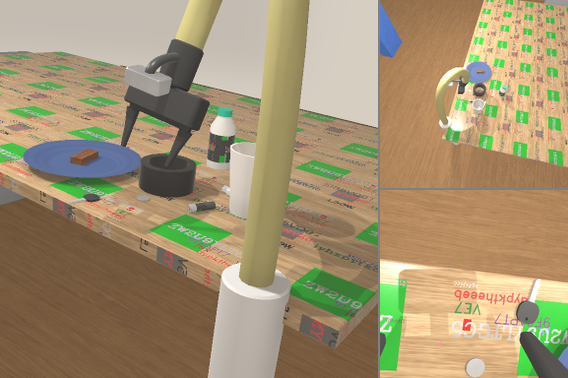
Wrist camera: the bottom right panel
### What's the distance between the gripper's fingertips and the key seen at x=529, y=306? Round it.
The key seen at x=529, y=306 is 6 in away.

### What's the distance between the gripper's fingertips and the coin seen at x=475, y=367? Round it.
The coin seen at x=475, y=367 is 5 in away.

